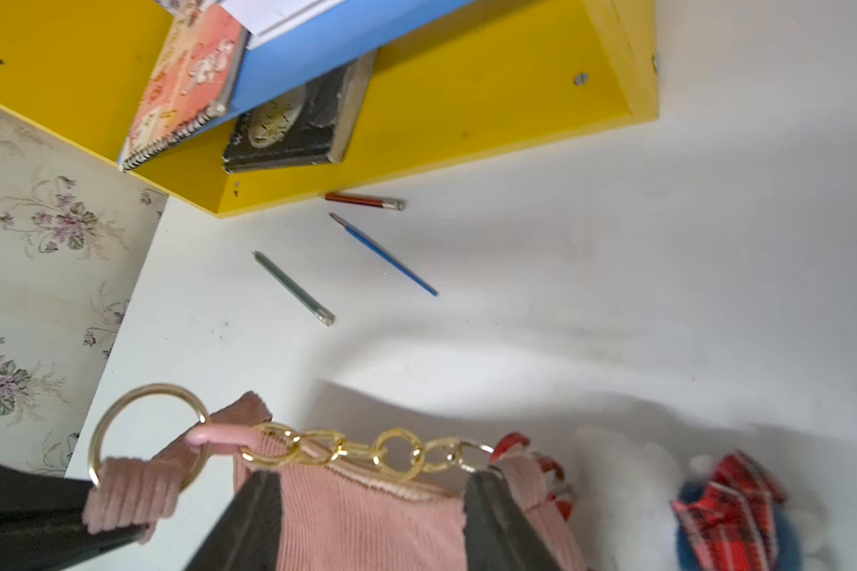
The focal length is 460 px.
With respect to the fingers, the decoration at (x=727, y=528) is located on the right.
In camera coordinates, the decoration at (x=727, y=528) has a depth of 0.172 m.
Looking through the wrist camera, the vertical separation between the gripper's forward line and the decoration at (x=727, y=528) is 0.081 m down.
